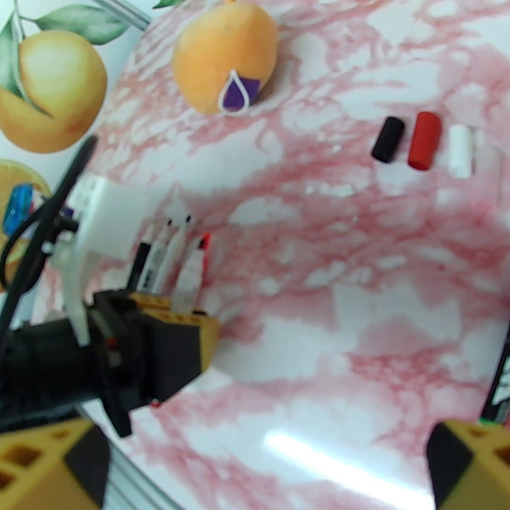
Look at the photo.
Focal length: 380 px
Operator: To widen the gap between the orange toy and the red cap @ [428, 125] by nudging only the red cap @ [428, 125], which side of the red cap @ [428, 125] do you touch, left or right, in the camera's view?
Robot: Left.
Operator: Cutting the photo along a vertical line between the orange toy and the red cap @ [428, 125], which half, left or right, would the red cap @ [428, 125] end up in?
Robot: Right.
